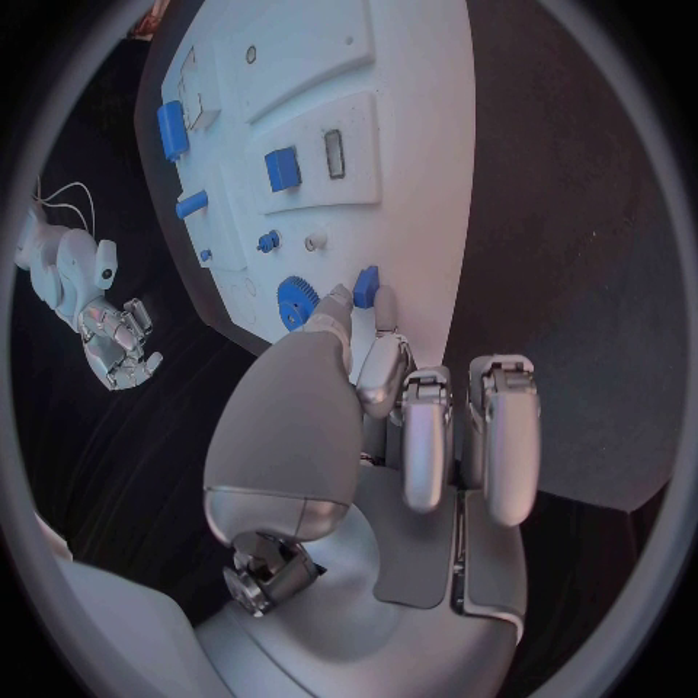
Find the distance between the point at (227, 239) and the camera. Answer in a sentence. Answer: The depth is 18.9 centimeters.
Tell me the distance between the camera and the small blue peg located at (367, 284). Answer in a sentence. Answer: I'd say 12.8 centimeters.
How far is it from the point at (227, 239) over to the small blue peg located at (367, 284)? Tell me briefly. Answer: Just about 17.9 centimeters.
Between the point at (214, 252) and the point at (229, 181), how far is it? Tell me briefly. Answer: Just about 9.5 centimeters.
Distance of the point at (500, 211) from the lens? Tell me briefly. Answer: 7.7 centimeters from the camera.
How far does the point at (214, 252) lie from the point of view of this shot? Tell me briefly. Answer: Maybe 21.8 centimeters.
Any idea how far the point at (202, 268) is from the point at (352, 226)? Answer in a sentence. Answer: That's roughly 34.4 centimeters.
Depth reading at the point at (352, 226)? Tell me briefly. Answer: About 12.5 centimeters from the camera.
